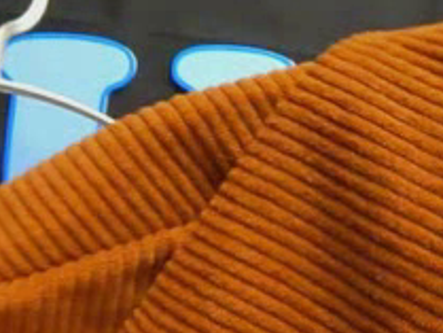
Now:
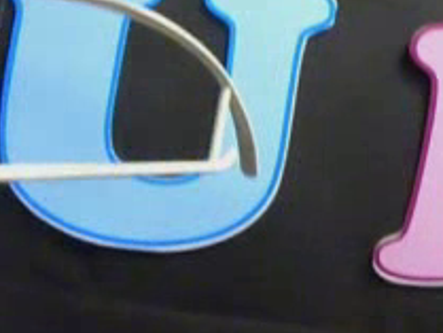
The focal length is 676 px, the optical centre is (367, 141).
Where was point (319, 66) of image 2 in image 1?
hidden
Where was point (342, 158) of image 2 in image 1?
hidden
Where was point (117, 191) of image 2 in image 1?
hidden
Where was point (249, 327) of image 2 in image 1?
out of view
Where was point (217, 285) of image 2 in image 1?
out of view
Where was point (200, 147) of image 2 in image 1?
hidden
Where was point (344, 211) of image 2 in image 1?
hidden
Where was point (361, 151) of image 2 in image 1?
hidden
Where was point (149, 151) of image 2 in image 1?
hidden
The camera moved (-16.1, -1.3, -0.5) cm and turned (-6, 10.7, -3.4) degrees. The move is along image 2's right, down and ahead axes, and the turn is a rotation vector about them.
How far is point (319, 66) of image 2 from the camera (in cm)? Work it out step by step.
Same point in image 1: hidden, so can't triangulate
Estimated depth ≈ 64.3 cm
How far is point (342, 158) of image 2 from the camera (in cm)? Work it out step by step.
Same point in image 1: hidden, so can't triangulate
Estimated depth ≈ 64.9 cm
